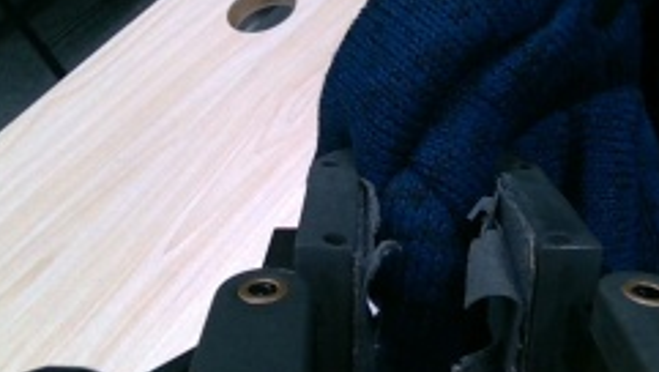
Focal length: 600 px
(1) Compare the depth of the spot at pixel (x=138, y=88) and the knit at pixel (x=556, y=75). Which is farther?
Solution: The spot at pixel (x=138, y=88).
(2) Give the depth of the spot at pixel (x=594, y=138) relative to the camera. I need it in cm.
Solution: 9.7 centimeters.
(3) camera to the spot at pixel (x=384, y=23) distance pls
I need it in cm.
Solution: 9.0 centimeters.
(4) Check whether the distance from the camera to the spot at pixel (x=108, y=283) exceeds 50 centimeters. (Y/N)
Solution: N.
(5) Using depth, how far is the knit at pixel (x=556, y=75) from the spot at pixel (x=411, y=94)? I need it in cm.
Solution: 2.5 centimeters.
